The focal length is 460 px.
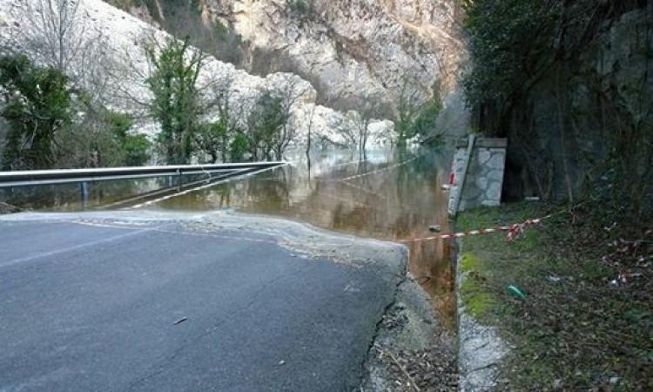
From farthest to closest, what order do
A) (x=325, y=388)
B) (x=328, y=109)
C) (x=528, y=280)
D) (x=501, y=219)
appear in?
1. (x=328, y=109)
2. (x=501, y=219)
3. (x=528, y=280)
4. (x=325, y=388)

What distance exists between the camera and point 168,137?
76.6ft

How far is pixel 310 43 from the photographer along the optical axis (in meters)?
77.5

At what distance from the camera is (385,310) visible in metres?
4.80

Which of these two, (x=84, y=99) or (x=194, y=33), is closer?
(x=84, y=99)

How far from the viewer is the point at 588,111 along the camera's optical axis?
8758 mm

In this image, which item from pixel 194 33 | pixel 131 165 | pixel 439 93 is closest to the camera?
pixel 131 165

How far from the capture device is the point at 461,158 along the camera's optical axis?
11.6 meters

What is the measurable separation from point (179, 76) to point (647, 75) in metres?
20.9

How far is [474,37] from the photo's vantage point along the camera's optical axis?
11383 millimetres

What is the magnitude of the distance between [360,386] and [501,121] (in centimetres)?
1095

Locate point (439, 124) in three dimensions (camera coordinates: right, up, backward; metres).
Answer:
(14.24, 9.07, -58.53)

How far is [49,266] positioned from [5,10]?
37.5 meters

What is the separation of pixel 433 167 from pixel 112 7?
35.1 m

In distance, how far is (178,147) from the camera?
2350 centimetres

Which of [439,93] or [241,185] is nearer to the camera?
[241,185]

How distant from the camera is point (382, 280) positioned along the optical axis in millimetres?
5785

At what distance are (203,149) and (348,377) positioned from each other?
2455 cm

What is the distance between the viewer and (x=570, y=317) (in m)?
3.79

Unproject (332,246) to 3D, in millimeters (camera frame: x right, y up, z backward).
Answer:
(91, -819, -7449)

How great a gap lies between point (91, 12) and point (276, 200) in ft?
124

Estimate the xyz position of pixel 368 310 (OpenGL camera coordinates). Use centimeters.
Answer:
(43, -115, -467)

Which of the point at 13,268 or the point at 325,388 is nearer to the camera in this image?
the point at 325,388
